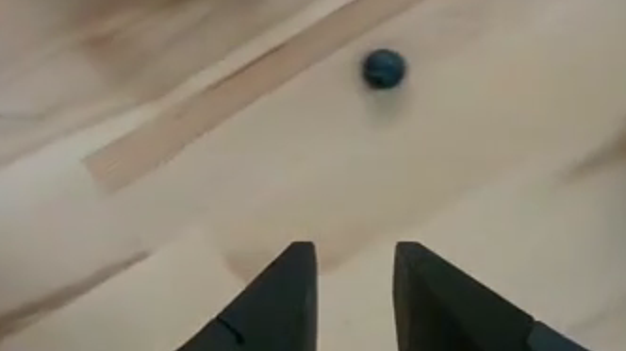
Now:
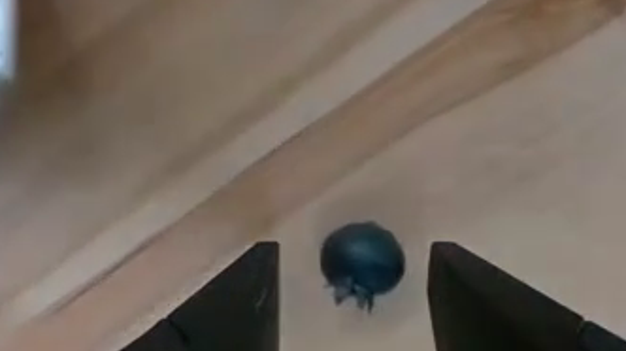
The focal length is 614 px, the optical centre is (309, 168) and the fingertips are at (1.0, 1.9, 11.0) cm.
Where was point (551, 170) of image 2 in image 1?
[480, 37]
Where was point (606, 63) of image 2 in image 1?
out of view
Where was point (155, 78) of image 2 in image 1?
out of view
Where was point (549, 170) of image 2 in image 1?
[479, 37]
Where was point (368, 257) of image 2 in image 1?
[389, 64]
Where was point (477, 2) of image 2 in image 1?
out of view
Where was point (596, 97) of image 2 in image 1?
out of view
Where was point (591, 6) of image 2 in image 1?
out of view
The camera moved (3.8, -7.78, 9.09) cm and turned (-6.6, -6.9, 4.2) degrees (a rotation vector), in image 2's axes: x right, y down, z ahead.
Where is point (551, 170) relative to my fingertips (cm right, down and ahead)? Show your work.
Same point in image 1: (480, 37)
Lens distortion: small
With the camera's turn undone = (480, 37) rotated by (6.6, 6.9, -4.2) degrees = (557, -63)
Parallax in y = -63 − 170 = -233 px
Pixels from centre = -63 − 168 = -231 px
Depth = (focal length × move down − pixels from centre × move ahead) / parallax = (614 × (-7.78) − (-231) × 9.09) / (-233) = (-4776.92 − (-2099.79)) / (-233) = -2677.13 / (-233) = 11.5 cm
Right of the camera = (x − centre x) × depth / focal length = (551 − 309) × 11.5 / 614 = 4.5 cm
Down from the camera = (y − centre y) × depth / focal length = (170 − 168) × 11.5 / 614 = 0.0 cm
From the fingertips = (right, down, depth) − fingertips = (4.5, 0.0, 11.5) − (1.0, 1.9, 11.0) = (3.5, -1.9, 0.5) cm
Between the fingers? maybe
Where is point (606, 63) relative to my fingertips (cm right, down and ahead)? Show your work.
Same point in image 1: out of view, so can't triangulate
Depth by eye ≈ 10.6 cm
Right of the camera = (x − centre x) × depth / focal length = (606 − 309) × 10.6 / 614 = 5.1 cm
Down from the camera = (y − centre y) × depth / focal length = (63 − 168) × 10.6 / 614 = -1.8 cm
From the fingertips = (right, down, depth) − fingertips = (5.1, -1.8, 10.6) − (1.0, 1.9, 11.0) = (4.1, -3.7, -0.4) cm
Between the fingers? no
